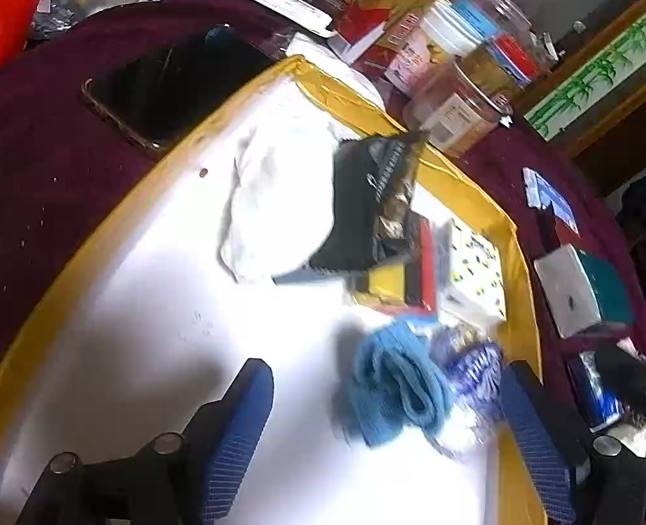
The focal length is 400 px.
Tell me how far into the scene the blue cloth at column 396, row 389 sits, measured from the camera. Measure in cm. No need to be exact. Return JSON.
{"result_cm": 17}
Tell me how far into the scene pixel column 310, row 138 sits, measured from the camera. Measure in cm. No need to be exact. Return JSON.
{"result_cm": 22}
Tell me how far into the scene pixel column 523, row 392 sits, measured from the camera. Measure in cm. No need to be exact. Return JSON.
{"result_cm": 9}
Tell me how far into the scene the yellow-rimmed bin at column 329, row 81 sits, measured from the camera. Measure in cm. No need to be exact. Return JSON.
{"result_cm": 27}
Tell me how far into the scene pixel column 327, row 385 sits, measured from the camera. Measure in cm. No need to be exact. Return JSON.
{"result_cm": 18}
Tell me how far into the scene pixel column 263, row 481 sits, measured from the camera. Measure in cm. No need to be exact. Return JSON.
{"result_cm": 14}
